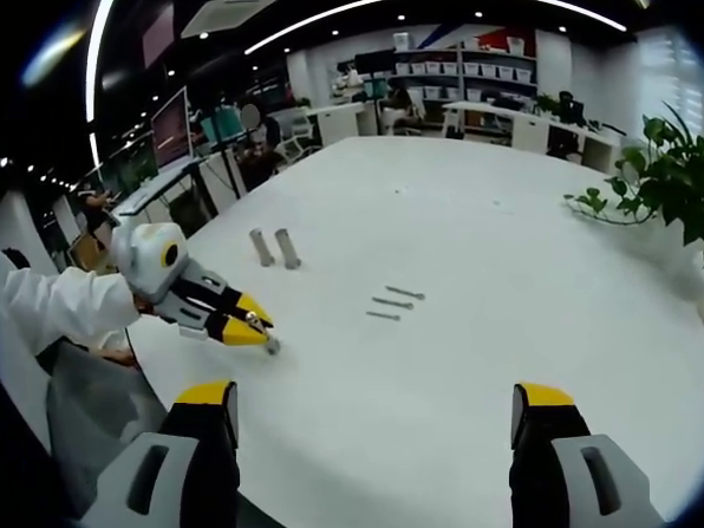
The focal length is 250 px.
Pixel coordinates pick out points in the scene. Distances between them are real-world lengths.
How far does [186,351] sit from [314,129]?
380.7cm

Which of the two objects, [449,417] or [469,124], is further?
[469,124]

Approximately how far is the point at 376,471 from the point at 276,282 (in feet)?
0.96

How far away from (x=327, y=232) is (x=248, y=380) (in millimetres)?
292

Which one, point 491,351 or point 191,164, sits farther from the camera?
point 191,164

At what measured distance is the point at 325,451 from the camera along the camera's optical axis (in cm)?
17.9

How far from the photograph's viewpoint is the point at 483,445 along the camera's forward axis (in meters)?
0.15

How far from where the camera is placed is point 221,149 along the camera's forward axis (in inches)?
64.26

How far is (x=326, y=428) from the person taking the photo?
0.20 m

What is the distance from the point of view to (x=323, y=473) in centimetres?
16.2

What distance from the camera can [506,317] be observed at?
0.25 meters

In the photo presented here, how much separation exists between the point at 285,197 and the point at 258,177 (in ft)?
6.24

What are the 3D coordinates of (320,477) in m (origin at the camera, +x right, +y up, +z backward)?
(-0.030, -0.186, -0.159)

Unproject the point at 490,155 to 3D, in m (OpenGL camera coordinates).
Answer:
(0.468, 0.379, -0.704)

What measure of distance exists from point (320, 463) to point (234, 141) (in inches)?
81.27

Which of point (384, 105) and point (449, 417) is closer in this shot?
point (449, 417)

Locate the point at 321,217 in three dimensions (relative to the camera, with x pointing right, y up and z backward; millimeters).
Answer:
(-61, 94, -502)

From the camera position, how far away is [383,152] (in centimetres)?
81.2

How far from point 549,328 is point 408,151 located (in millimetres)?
729

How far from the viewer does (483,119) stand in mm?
3778

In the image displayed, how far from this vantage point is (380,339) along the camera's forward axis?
10.47 inches

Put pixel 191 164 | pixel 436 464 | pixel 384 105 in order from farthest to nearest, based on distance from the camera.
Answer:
pixel 384 105
pixel 191 164
pixel 436 464

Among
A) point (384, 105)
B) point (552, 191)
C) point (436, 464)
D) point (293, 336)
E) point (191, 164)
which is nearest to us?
point (436, 464)
